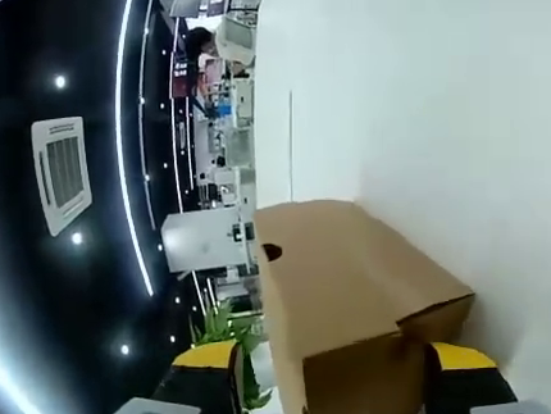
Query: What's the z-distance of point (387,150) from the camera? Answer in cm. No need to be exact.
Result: 17
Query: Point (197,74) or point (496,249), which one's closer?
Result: point (496,249)
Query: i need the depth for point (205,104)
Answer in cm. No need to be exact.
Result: 623
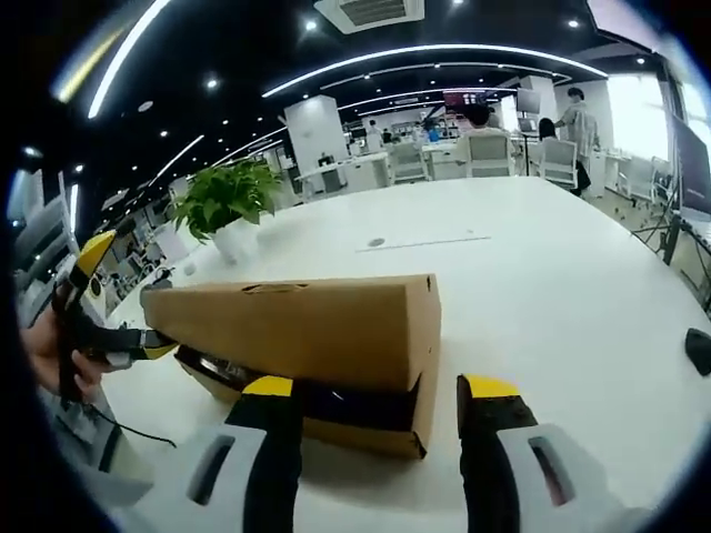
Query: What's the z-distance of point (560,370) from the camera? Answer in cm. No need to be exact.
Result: 17
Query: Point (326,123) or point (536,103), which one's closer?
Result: point (536,103)
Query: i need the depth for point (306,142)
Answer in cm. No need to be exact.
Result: 479
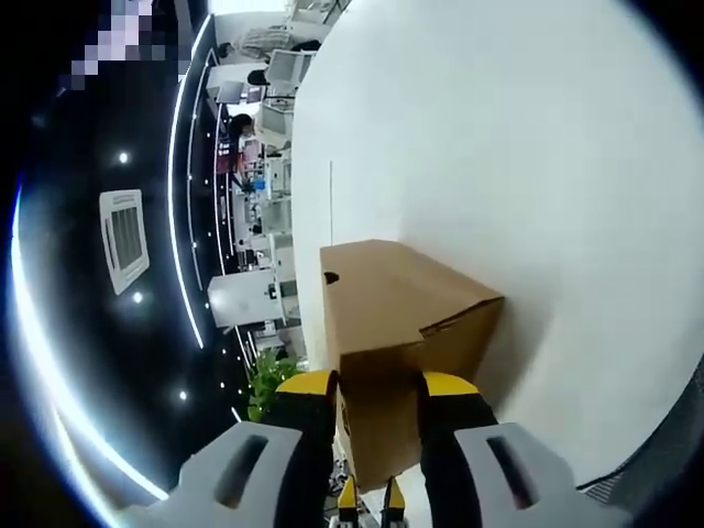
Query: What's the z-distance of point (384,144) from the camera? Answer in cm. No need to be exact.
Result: 26
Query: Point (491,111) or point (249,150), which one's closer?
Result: point (491,111)
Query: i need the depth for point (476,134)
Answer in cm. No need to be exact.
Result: 14
